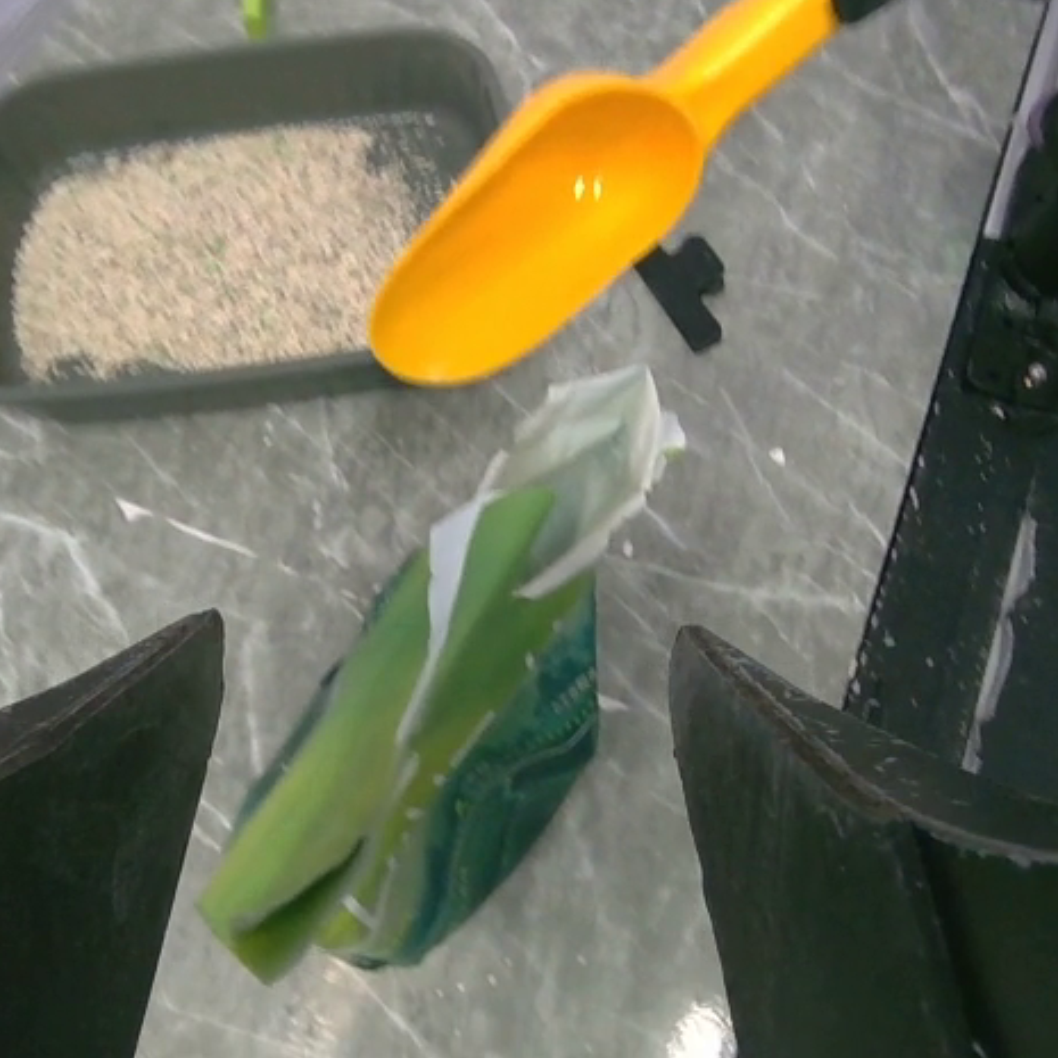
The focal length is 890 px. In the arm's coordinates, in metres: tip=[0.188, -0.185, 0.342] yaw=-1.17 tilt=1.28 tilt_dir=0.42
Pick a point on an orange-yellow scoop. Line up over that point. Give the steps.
Orange-yellow scoop: at (588, 176)
Spot straight below the gripper: (508, 801)
Error right in the picture ≈ 0.033 m
Error up in the picture ≈ 0.172 m
Picture right, in the arm's axes = (cos(yaw), sin(yaw)) = (cos(-1.17), sin(-1.17)) = (0.390, -0.921)
Picture up, in the arm's axes = (-sin(yaw), cos(yaw)) = (0.921, 0.390)
Move = error right × picture right + error up × picture up = 0.033 × (0.390, -0.921) + 0.172 × (0.921, 0.390) = (0.171, 0.037) m
Target = tip + move = (0.188, -0.185) + (0.171, 0.037) = (0.359, -0.148) m
Length of the move = √(0.171² + 0.037²) = 0.175 m
Lined up already (within 0.02 m)? 0.175 ≥ 0.02, so no
